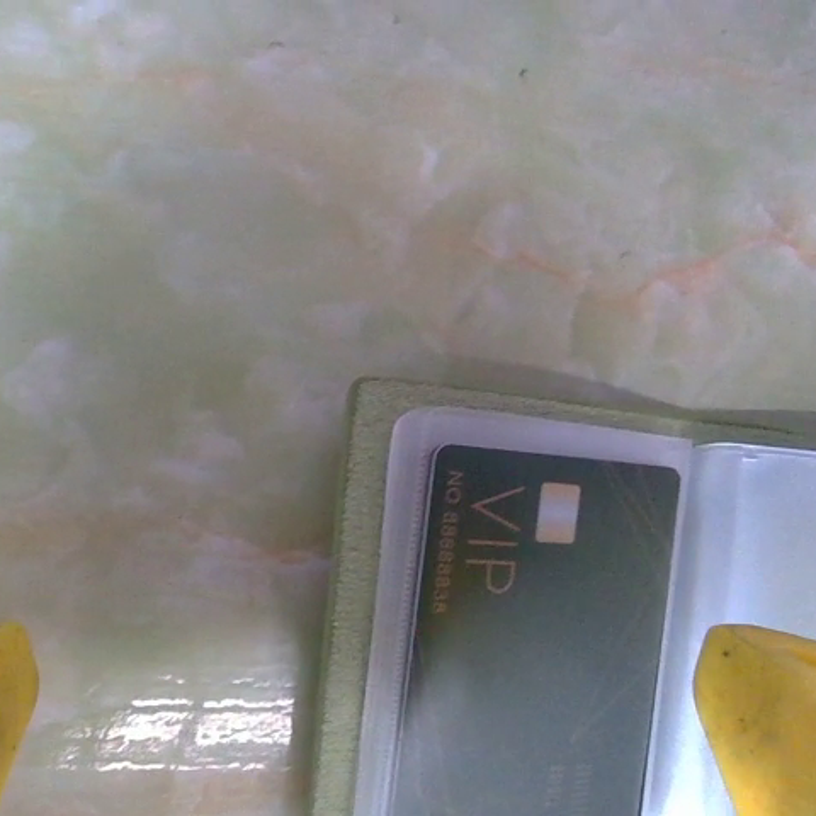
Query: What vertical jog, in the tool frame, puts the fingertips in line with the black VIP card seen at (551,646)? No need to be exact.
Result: down by 0.03 m
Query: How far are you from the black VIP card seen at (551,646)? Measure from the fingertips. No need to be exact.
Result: 0.05 m
